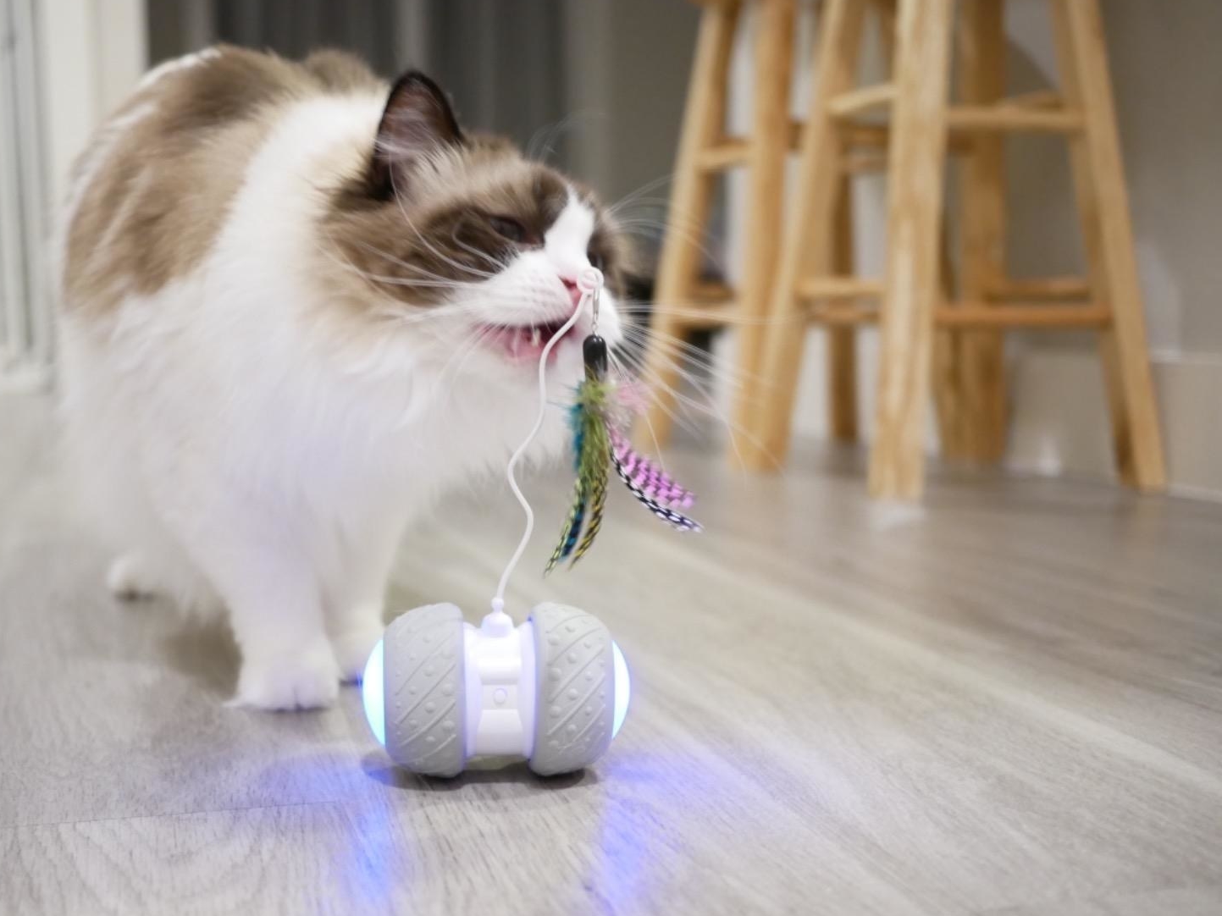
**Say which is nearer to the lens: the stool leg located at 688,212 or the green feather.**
The green feather.

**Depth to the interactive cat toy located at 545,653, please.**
31.0 inches.

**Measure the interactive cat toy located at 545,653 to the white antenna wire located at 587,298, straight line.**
5.8 inches.

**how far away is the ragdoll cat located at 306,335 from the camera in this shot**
34.7 inches.

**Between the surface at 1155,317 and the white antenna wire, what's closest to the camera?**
The white antenna wire.

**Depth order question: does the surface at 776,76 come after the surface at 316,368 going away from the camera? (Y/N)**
Y.

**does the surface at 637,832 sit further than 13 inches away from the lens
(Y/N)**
Y.

